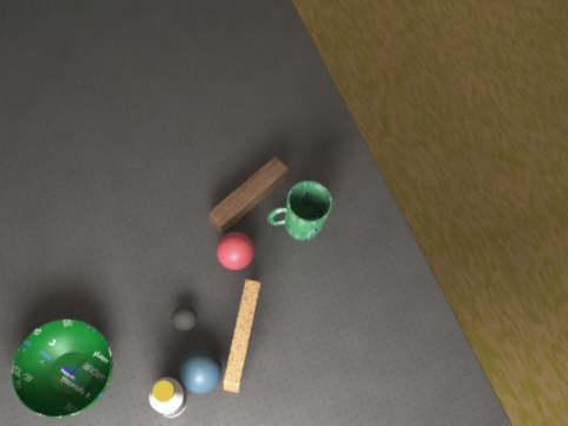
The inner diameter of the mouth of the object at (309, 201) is 72 mm.
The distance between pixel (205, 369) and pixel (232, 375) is 63 mm.
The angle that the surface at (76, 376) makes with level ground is 0°.
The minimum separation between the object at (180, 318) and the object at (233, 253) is 91 mm.
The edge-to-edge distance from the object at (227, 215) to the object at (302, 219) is 46 mm.
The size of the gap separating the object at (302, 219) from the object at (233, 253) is 46 mm.
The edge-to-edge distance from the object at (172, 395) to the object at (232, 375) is 62 mm.
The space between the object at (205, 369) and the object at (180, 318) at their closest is 40 mm.
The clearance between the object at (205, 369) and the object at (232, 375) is 8 mm.
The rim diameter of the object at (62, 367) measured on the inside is 148 mm.
